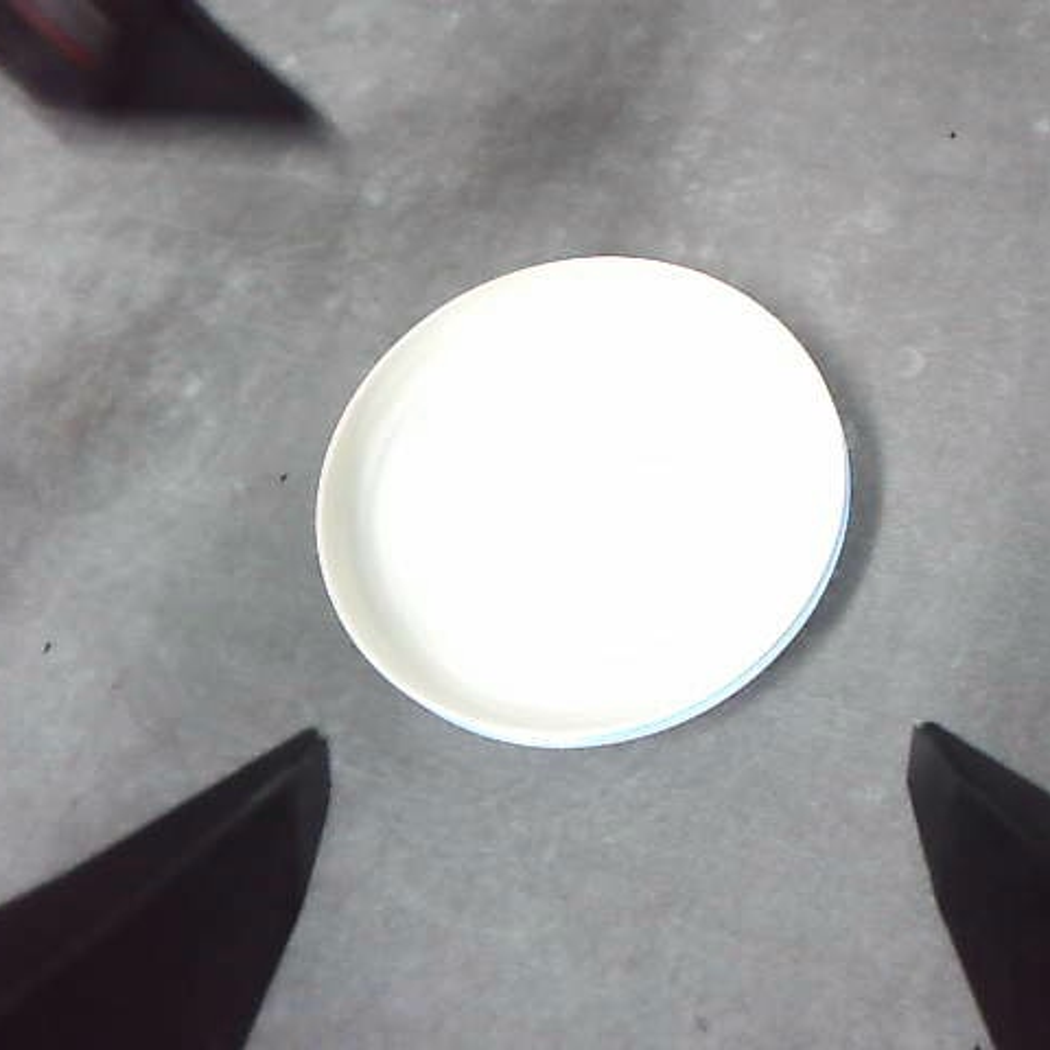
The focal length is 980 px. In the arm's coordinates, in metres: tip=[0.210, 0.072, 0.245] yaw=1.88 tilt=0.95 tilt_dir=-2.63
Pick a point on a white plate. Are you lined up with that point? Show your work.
White plate: pixel (585, 508)
Where the gripper would land if lowered straight down: (805, 985)
Error right in the picture ≈ -0.070 m
Error up in the picture ≈ 0.175 m
Picture right, in the arm's axes = (cos(yaw), sin(yaw)) = (cos(1.88), sin(1.88)) = (-0.304, 0.953)
Picture up, in the arm's axes = (-sin(yaw), cos(yaw)) = (-0.953, -0.304)
Move = error right × picture right + error up × picture up = -0.070 × (-0.304, 0.953) + 0.175 × (-0.953, -0.304) = (-0.145, -0.120) m
New position = tip + move = (0.210, 0.072) + (-0.145, -0.120) = (0.065, -0.048) m
Length of the move = √((-0.145)² + (-0.120)²) = 0.188 m
Lined up (within 0.02 m)? 0.188 ≥ 0.02, so no
